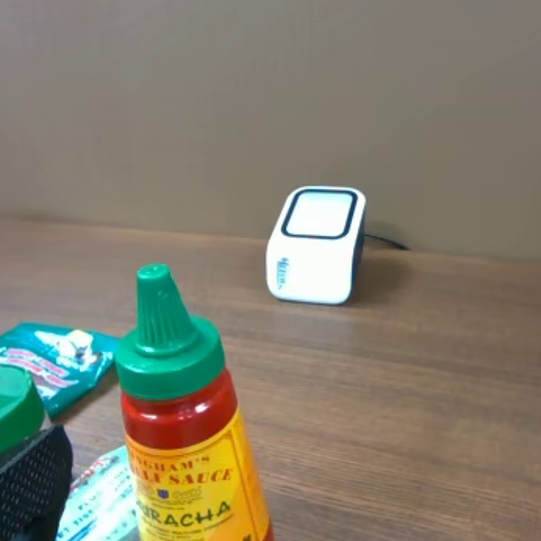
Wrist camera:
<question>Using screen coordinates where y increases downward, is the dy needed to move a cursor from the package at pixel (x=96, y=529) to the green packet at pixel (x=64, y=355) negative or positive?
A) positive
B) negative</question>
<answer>B</answer>
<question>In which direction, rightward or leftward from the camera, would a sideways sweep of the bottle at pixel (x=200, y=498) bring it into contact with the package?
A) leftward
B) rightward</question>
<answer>A</answer>
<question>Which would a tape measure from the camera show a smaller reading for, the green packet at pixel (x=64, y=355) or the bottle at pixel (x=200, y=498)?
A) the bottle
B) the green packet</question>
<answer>A</answer>
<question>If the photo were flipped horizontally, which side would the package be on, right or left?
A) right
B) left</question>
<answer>A</answer>
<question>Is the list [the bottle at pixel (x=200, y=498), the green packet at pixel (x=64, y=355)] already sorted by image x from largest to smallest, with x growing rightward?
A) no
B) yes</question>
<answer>B</answer>
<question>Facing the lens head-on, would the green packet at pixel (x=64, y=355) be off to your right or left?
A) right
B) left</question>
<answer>A</answer>
